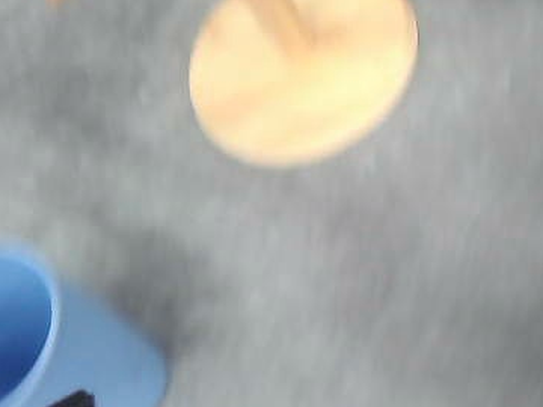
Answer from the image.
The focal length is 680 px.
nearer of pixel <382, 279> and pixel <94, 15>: Pixel <382, 279>
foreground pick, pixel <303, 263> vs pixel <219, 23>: Pixel <303, 263>
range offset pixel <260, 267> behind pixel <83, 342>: 3.2 inches
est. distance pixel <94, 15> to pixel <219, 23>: 4.5 inches
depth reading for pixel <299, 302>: 14.4 inches
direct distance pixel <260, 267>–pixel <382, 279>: 2.8 inches
